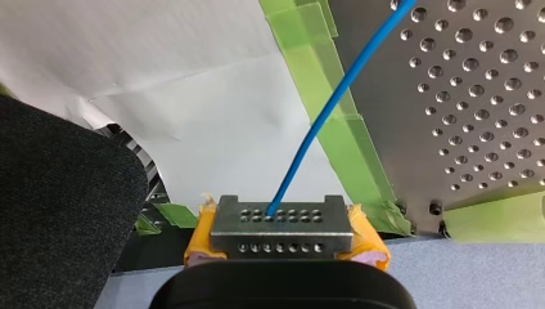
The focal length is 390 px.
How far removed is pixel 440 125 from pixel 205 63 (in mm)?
187

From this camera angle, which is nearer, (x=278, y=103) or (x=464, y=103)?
(x=464, y=103)

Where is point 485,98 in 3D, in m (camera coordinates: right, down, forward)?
(0.135, -0.043, 0.248)

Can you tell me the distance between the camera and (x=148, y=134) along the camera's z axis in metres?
0.442

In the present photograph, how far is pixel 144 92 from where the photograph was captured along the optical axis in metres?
0.381

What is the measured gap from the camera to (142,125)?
0.433 m

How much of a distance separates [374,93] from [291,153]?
0.106 meters

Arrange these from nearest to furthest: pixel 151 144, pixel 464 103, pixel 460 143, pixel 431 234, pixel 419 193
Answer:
pixel 464 103 < pixel 460 143 < pixel 419 193 < pixel 431 234 < pixel 151 144

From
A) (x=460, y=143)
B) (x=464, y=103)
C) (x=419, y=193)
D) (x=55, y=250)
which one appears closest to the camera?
(x=464, y=103)

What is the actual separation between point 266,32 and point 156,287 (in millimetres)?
398

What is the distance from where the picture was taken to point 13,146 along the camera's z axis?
0.432m

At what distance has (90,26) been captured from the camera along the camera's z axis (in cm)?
34.1

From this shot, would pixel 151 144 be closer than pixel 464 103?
No

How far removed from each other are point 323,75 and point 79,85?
0.931 feet

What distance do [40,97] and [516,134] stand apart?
18.84 inches

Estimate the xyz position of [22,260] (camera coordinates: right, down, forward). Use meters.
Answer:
(-0.251, 0.095, 0.387)

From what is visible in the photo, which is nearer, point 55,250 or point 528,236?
point 528,236

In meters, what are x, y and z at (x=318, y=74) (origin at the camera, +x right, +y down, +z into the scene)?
(0.032, -0.065, 0.278)

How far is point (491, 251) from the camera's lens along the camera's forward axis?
362mm

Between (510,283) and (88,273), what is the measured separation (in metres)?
0.430

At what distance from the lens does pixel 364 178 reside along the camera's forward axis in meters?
0.345

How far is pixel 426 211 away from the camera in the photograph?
34.8cm

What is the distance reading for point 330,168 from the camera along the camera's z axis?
350 millimetres
